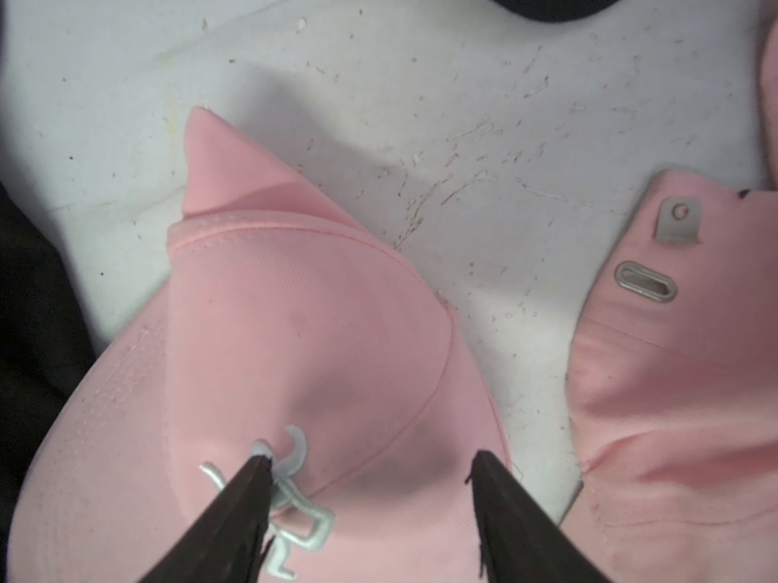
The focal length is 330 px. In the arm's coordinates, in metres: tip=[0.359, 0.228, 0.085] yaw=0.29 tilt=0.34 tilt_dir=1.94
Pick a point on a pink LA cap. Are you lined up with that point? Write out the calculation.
Pink LA cap: at (292, 329)
Going straight down, the gripper lands at: (375, 376)
Offset right in the image ≈ -0.023 m
Offset up in the image ≈ 0.038 m
Image right, in the arm's axes = (cos(yaw), sin(yaw)) = (cos(0.29), sin(0.29)) = (0.958, 0.286)
Image up, in the arm's axes = (-sin(yaw), cos(yaw)) = (-0.286, 0.958)
Move = offset right * image right + offset up * image up = -0.023 * (0.958, 0.286) + 0.038 * (-0.286, 0.958) = (-0.033, 0.030) m
Goal = tip + move = (0.359, 0.228) + (-0.033, 0.030) = (0.326, 0.258) m
Distance to move = sqrt((-0.033)^2 + 0.030^2) = 0.045 m
Lined up (within 0.02 m)? 0.045 >= 0.02, so no
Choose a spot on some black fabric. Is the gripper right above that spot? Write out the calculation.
Black fabric: at (0, 353)
Going straight down, the gripper lands at: (375, 376)
Offset right in the image ≈ -0.160 m
Offset up in the image ≈ 0.017 m
Image right, in the arm's axes = (cos(yaw), sin(yaw)) = (cos(0.29), sin(0.29)) = (0.958, 0.286)
Image up, in the arm's axes = (-sin(yaw), cos(yaw)) = (-0.286, 0.958)
Move = offset right * image right + offset up * image up = -0.160 * (0.958, 0.286) + 0.017 * (-0.286, 0.958) = (-0.158, -0.029) m
Goal = tip + move = (0.359, 0.228) + (-0.158, -0.029) = (0.201, 0.199) m
Distance to move = sqrt((-0.158)^2 + (-0.029)^2) = 0.161 m
Lined up (within 0.02 m)? 0.161 >= 0.02, so no
